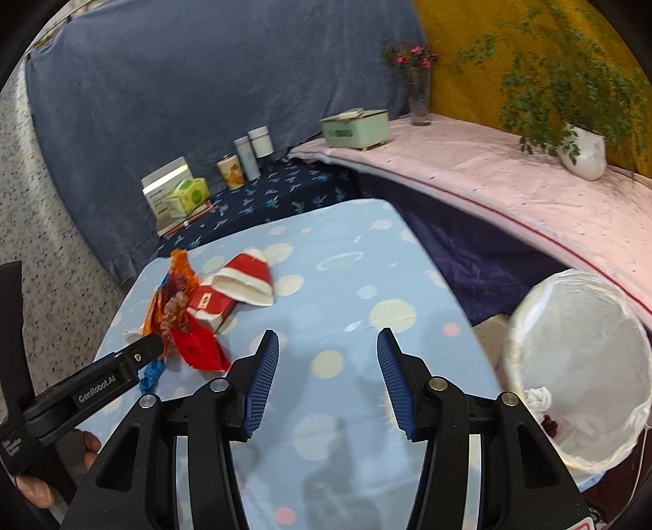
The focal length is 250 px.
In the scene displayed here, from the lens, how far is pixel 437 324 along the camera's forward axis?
0.845 feet

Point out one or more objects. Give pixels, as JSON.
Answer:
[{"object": "lined trash bin", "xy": [578, 367]}]

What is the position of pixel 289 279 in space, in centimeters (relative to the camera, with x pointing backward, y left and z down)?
(-37.9, 5.7, 0.8)

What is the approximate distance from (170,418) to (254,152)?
42.47 inches

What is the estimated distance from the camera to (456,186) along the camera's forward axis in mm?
413

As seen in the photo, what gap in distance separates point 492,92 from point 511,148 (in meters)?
0.36

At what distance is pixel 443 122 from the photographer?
3.091 feet

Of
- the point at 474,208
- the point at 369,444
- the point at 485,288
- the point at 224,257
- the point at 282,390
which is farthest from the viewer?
the point at 485,288

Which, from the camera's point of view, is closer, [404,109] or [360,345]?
[360,345]

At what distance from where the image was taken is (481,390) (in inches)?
7.37

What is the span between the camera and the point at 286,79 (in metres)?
0.81

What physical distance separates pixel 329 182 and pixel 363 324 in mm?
641

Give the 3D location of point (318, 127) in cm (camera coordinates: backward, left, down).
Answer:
(-100.6, 4.0, -66.2)

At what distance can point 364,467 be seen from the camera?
0.17 meters

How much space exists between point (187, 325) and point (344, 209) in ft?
1.21

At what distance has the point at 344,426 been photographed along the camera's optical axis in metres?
0.20

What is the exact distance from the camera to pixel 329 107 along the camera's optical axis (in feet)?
3.15

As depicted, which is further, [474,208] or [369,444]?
[474,208]
